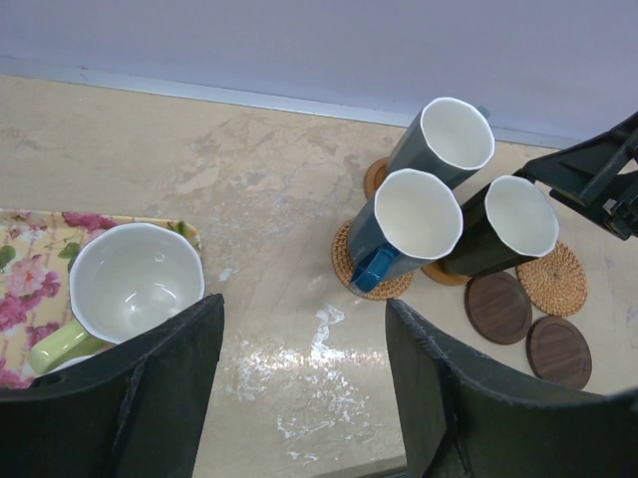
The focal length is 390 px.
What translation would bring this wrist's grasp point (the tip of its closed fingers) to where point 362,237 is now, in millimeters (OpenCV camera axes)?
(41, -29, 201)

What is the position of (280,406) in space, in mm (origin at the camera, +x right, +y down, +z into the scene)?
(-42, 153, 360)

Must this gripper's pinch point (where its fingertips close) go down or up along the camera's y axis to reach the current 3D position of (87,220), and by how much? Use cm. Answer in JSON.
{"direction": "up", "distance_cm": 4.4}

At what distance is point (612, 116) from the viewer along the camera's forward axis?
584 mm

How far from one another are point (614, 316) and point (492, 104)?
1.080 ft

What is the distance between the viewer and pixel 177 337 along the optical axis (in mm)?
100

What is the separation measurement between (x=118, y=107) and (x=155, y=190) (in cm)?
10.7

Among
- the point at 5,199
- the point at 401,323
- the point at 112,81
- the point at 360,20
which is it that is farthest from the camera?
the point at 112,81

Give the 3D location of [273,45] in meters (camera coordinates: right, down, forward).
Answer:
(-0.058, -0.221, 0.432)

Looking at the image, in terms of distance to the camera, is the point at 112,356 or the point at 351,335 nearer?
the point at 112,356

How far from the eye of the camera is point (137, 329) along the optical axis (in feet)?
0.876

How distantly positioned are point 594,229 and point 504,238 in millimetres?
299

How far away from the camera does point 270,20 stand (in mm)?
402

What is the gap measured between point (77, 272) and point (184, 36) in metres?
0.294

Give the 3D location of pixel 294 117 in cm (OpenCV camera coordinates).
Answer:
(-3.8, -15.3, 47.4)

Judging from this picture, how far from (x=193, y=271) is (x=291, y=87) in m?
0.314

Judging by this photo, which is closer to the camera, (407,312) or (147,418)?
(147,418)

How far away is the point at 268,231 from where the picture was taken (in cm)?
41.5

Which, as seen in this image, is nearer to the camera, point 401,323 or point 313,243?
point 401,323

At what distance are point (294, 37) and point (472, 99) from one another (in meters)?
0.262

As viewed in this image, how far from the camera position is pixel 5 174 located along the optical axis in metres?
0.362

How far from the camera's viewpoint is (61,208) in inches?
14.38

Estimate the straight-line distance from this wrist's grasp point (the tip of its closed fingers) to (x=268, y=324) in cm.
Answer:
24.6

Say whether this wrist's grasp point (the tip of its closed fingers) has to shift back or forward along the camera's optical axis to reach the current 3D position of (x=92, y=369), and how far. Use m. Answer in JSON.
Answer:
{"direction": "back", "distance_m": 0.069}

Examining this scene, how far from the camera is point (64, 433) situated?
0.184 ft

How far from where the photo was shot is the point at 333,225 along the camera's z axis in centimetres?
43.9

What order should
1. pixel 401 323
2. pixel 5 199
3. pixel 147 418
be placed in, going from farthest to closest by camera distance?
pixel 5 199 → pixel 401 323 → pixel 147 418
